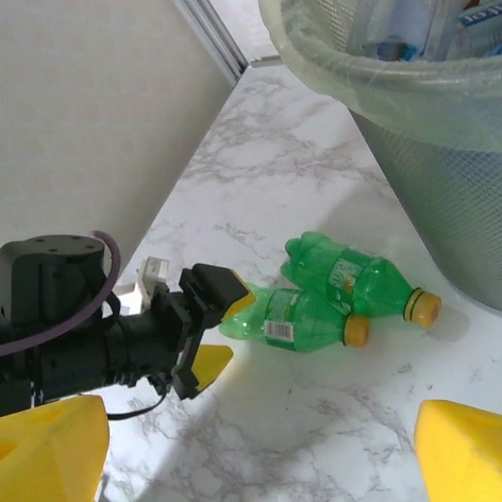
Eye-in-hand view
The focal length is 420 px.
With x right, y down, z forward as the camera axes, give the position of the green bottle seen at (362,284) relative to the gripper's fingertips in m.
(0.092, -0.013, 0.285)

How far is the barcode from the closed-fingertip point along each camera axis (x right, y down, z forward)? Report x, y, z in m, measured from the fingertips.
(0.015, 0.033, 0.314)

